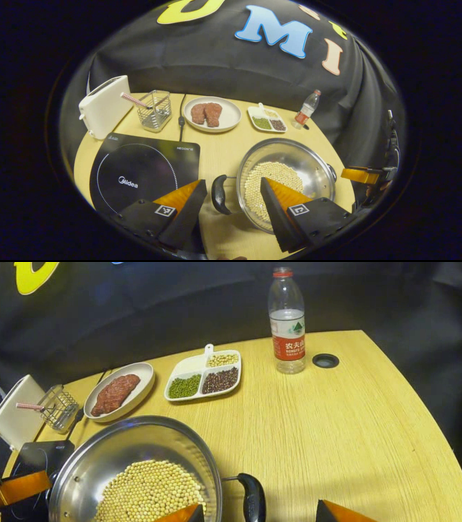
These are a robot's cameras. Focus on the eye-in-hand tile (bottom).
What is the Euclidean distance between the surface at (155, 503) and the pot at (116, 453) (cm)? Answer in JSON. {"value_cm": 11.3}
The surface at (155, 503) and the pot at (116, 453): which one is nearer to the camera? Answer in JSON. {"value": "surface at (155, 503)"}
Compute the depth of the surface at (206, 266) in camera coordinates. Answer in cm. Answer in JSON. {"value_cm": 42.1}
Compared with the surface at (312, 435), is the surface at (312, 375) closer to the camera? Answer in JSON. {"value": false}
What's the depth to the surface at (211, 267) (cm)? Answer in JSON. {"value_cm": 42.3}
